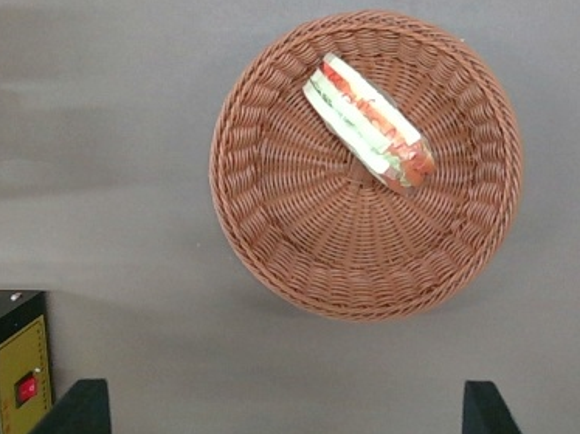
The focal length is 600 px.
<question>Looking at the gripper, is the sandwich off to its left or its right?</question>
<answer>right</answer>
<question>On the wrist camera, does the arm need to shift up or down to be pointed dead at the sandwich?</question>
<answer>up</answer>
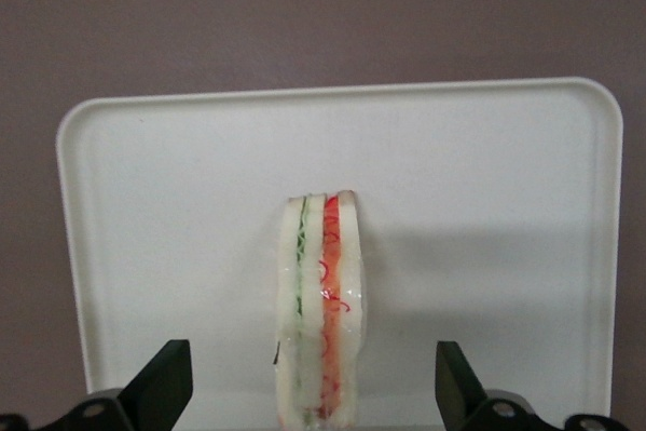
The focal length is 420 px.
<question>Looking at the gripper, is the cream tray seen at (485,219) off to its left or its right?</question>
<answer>right</answer>
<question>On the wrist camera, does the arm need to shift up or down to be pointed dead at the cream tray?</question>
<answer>up</answer>
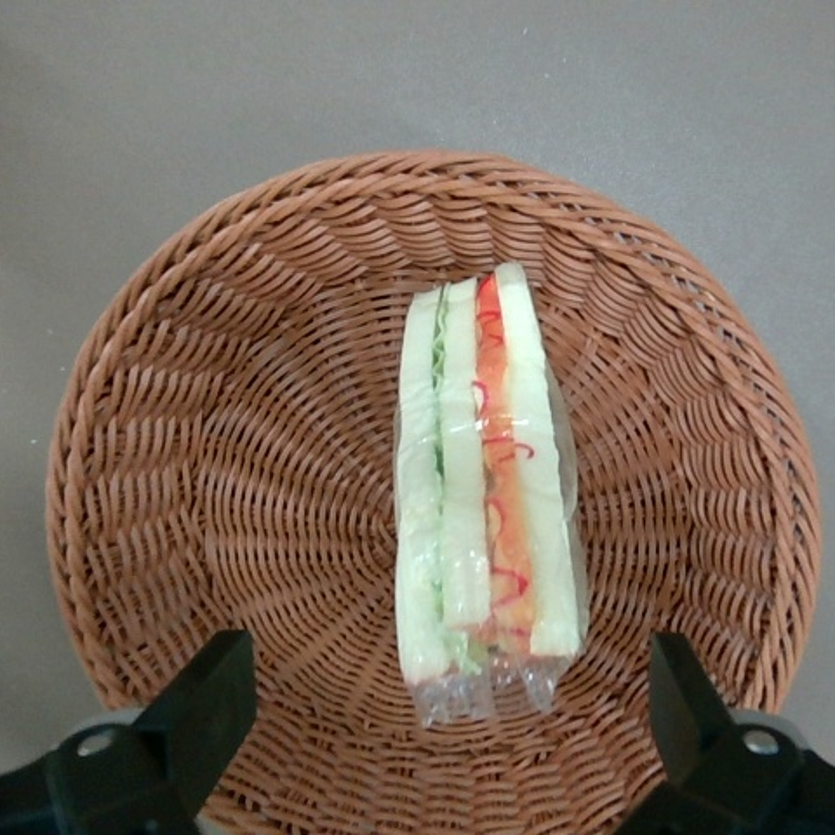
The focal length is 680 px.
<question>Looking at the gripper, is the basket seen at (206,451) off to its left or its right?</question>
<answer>left</answer>
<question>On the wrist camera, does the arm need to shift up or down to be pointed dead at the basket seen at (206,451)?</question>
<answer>up</answer>
